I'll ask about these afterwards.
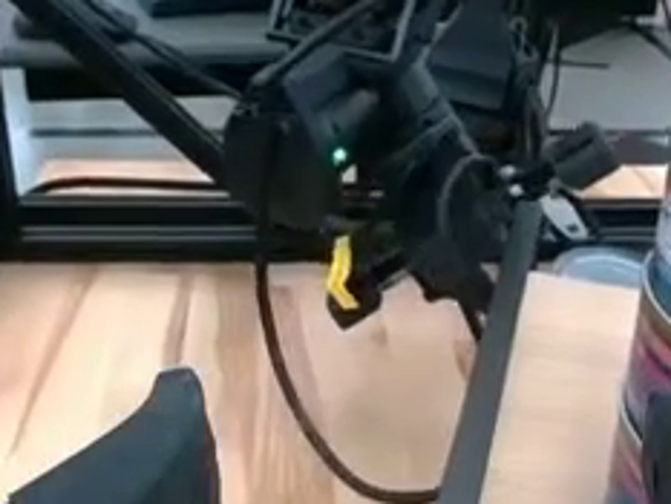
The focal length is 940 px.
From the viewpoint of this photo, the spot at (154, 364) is 60.6 centimetres away.
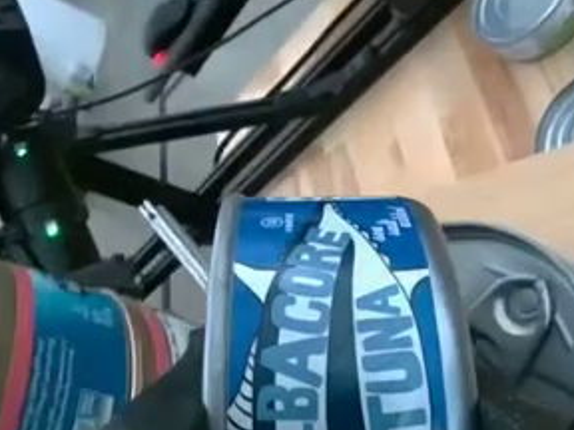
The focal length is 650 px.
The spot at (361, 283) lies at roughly 9.1 centimetres from the camera.
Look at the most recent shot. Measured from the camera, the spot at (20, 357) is 15.4 centimetres away.
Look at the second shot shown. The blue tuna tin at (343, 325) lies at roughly 8.7 centimetres from the camera.
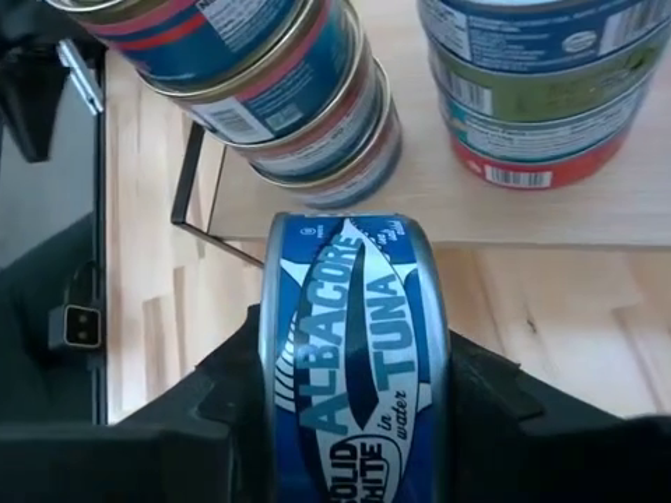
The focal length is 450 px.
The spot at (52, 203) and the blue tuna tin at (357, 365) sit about 231.7 centimetres from each other.
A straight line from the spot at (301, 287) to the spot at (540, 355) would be 30.3 centimetres long.
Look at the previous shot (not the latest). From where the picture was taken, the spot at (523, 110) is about 49.7 centimetres away.
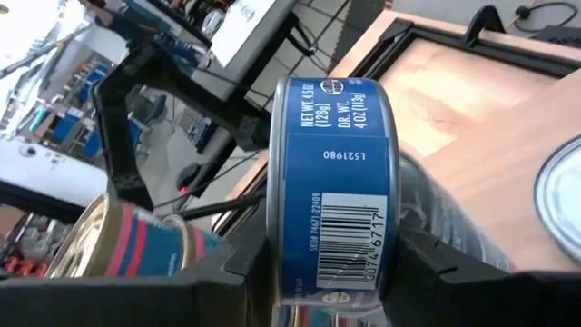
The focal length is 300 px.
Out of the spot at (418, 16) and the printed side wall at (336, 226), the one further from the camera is the spot at (418, 16).
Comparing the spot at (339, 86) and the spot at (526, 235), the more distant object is the spot at (526, 235).
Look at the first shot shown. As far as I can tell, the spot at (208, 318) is 64.9 centimetres from the camera.
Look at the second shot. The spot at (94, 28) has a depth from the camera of 474.1 centimetres.
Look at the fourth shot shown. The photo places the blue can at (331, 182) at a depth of 7.9 centimetres.
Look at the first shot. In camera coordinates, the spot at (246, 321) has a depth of 65.0 centimetres.
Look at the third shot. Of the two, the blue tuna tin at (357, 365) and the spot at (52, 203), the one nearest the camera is the blue tuna tin at (357, 365).
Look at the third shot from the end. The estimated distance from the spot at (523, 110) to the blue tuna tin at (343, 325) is 45.3 centimetres.
